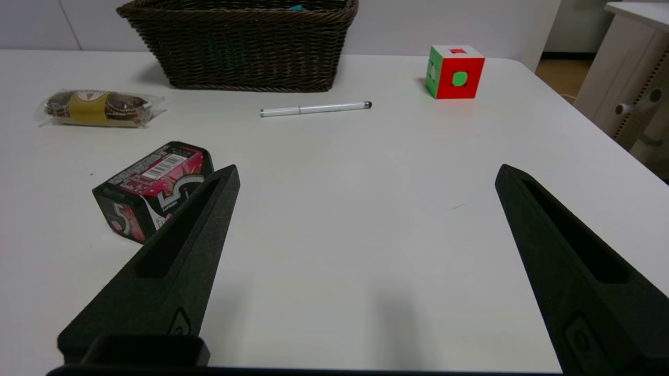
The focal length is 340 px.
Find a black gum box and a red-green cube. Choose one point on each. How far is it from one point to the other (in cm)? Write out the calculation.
Black gum box: pixel (151, 188), depth ≈ 23.0 cm
Red-green cube: pixel (454, 72), depth ≈ 44.3 cm
Difference across the image ≈ 32.0 cm
Depth difference = 44.3 - 23.0 = 21.3 cm
Straight-line distance = √(difference across the image² + depth difference²) = √(32.0² + 21.3²) = 38.4 cm
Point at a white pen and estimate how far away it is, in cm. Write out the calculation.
Pixel: (316, 108)
Opposite edges: (259, 113), (371, 104)
Size in the image = √((371 - 259)² + (113 - 104)²) = 112 px
Real size ≈ 13.9 cm
Depth = focal length × real size / size in the image = 340 × 13.9 / 112 = 42.2 cm
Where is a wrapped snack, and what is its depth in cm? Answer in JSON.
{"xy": [96, 107], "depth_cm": 36.9}
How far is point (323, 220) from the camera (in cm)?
27.4
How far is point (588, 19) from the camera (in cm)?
271.6
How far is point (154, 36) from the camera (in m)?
0.42
